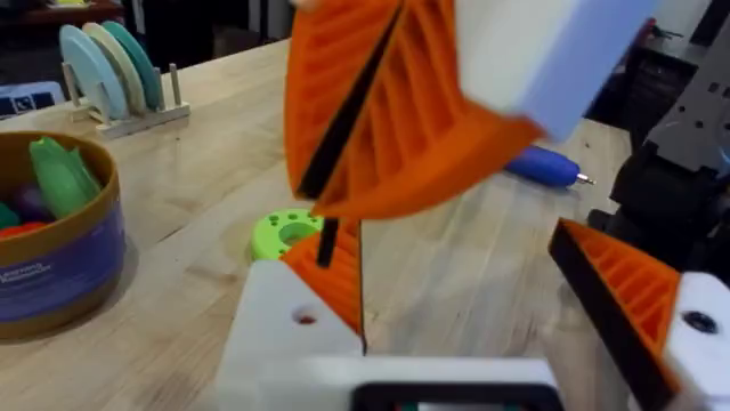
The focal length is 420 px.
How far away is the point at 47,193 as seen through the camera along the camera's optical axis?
304mm

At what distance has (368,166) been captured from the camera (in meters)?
0.125

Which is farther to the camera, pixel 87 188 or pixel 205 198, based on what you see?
pixel 205 198

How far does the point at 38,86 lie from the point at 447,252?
58.62 inches

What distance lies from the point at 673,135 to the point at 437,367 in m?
0.362

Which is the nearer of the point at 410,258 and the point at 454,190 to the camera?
the point at 454,190

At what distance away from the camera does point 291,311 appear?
0.111 metres

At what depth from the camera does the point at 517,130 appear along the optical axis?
0.330 feet

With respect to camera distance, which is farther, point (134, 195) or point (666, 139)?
point (134, 195)

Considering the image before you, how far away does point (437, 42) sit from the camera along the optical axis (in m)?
0.109

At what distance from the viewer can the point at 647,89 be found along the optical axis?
1.698 metres

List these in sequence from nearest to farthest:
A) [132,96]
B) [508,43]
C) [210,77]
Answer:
[508,43]
[132,96]
[210,77]

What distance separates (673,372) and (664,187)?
313 millimetres

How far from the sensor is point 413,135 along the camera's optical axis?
0.116 m

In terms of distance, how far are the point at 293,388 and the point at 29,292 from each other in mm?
269

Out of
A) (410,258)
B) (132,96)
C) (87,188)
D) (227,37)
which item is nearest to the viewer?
(87,188)

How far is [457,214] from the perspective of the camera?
50.5cm

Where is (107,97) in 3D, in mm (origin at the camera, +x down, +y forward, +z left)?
(-134, 496, 304)

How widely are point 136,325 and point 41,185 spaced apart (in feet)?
0.408

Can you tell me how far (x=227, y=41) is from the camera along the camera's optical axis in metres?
2.511

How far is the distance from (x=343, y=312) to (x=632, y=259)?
100mm

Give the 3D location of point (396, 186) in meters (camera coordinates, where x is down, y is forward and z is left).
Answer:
(-0.006, 0.115, -0.010)

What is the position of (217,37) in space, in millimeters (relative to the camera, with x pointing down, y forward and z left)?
(-1060, 2553, 889)
